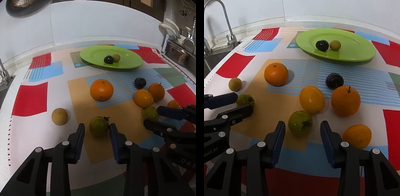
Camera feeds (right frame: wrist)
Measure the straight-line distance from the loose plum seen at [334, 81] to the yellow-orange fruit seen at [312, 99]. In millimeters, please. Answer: 51 millimeters.
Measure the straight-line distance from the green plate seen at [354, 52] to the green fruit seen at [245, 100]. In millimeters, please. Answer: 258 millimeters.
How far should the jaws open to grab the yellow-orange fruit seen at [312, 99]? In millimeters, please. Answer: 31 millimeters.
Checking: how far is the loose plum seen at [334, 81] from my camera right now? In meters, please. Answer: 0.156 meters.
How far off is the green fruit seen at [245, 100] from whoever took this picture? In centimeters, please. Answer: 13.9 centimeters.
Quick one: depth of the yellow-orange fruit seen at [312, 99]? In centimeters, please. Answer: 13.0 centimeters.
